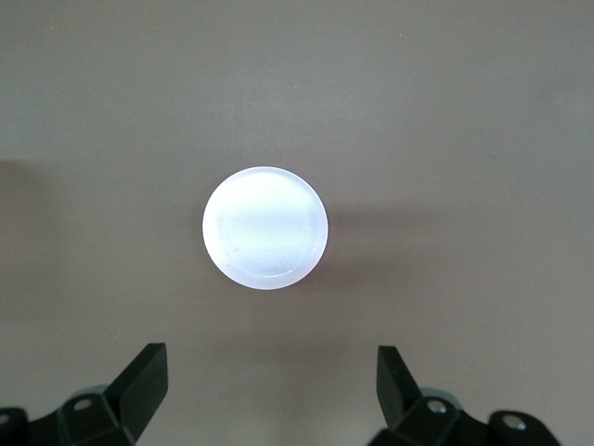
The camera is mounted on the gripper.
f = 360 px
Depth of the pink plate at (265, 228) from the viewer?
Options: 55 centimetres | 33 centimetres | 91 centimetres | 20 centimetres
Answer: 55 centimetres
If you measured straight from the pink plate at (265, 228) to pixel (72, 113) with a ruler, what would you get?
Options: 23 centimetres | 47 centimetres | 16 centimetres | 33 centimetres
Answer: 33 centimetres
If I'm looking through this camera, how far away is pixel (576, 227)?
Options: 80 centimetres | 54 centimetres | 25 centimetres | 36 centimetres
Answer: 54 centimetres
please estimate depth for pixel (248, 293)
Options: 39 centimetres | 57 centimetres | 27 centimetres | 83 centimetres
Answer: 57 centimetres
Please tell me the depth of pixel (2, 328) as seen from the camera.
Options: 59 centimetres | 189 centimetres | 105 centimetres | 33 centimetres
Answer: 59 centimetres
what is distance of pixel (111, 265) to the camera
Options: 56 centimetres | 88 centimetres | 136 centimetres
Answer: 56 centimetres
